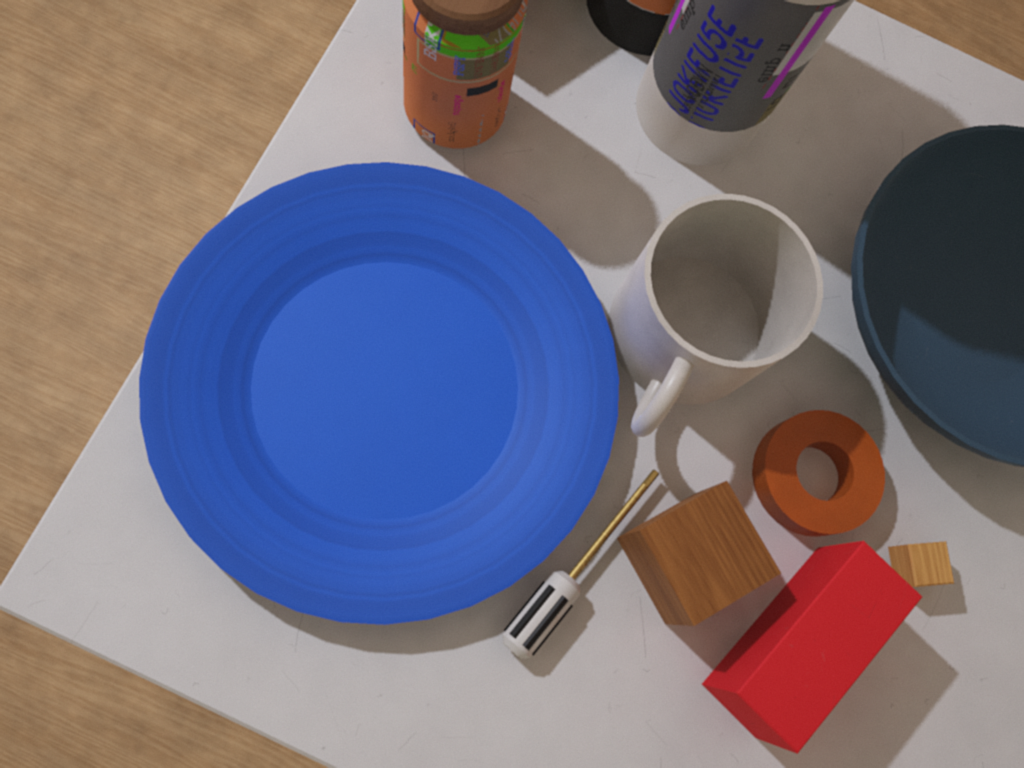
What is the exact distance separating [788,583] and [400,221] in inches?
11.28

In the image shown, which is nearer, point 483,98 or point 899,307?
point 483,98

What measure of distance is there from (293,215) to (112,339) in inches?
39.32

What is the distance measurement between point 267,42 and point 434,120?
115.7 centimetres

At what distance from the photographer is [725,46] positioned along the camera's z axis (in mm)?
439

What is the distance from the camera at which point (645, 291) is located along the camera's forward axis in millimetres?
435

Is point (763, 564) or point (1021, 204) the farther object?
point (1021, 204)

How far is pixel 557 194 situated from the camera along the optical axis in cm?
52.8

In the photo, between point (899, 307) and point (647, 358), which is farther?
point (899, 307)

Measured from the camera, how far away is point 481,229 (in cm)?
50.3

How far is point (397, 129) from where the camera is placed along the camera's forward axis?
0.53 metres

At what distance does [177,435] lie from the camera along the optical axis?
45.6cm

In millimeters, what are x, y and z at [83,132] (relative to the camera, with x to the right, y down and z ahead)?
(-676, -397, 1439)

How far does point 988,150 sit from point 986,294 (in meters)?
0.08

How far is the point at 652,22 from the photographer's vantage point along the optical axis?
526mm

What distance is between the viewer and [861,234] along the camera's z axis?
484 millimetres

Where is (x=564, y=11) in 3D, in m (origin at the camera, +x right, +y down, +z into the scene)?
(0.032, -0.228, 0.558)
